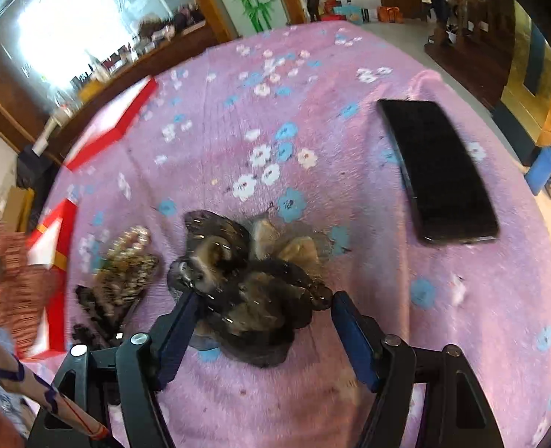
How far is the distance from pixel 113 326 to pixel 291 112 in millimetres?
282

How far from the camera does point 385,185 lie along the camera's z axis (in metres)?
0.151

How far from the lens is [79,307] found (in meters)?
0.189

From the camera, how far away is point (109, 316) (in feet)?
0.490

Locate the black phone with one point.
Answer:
(439, 170)

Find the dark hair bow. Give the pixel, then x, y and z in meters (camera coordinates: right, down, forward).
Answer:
[246,273], at (-0.014, 0.024, 0.110)

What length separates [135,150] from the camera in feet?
1.007

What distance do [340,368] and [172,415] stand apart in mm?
130

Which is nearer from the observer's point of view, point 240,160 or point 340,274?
point 340,274

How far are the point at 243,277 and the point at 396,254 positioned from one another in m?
0.090

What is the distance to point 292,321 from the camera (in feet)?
0.331

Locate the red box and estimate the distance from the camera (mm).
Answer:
[119,121], 355 mm

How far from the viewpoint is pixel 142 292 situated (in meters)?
0.172

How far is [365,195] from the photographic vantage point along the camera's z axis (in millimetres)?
159

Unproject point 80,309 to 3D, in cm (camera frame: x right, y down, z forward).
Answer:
(-23.9, 10.3, 18.7)

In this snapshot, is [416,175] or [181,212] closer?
[416,175]

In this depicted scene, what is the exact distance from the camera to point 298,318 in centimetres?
10.0

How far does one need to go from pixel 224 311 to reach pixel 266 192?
0.109 m

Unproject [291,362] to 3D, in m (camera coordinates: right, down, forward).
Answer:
(0.010, 0.083, 0.120)

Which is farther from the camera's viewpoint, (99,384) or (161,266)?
(161,266)
